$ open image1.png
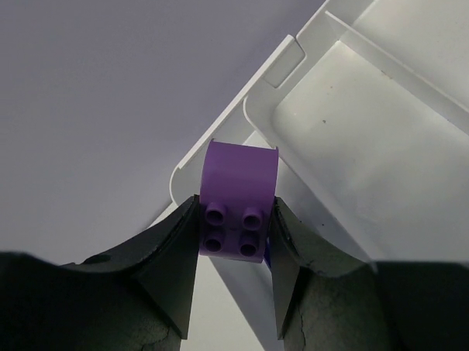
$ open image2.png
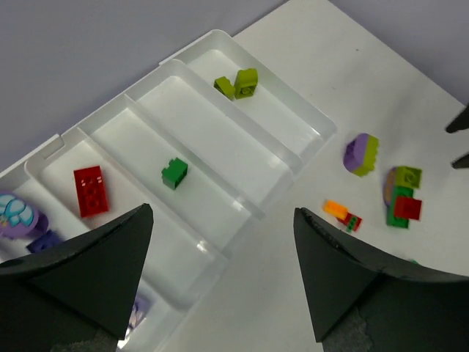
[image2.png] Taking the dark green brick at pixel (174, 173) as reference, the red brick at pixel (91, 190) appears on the left side in the photo.
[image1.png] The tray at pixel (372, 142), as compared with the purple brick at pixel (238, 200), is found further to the right in the image.
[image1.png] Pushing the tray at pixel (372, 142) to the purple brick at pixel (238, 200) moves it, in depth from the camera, closer
